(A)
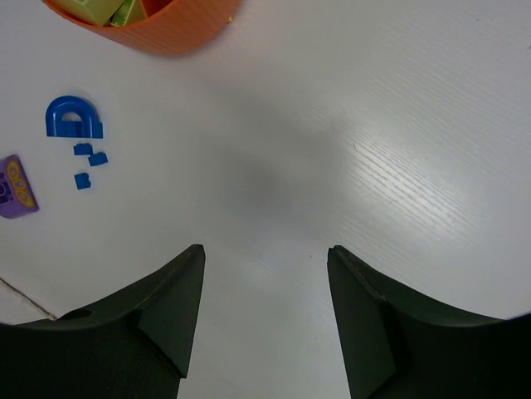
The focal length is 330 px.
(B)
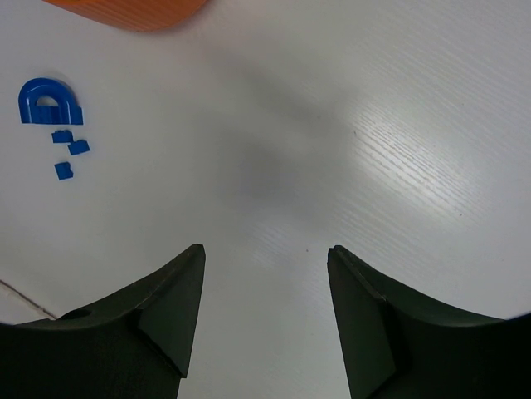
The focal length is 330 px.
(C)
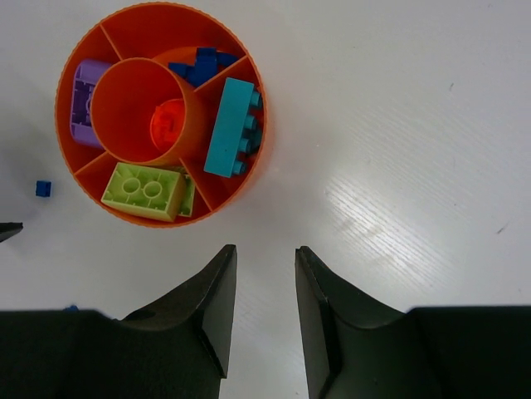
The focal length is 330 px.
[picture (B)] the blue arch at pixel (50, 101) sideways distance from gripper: 199 millimetres to the left
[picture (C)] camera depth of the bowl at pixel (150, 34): 247 millimetres
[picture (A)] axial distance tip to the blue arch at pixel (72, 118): 192 millimetres
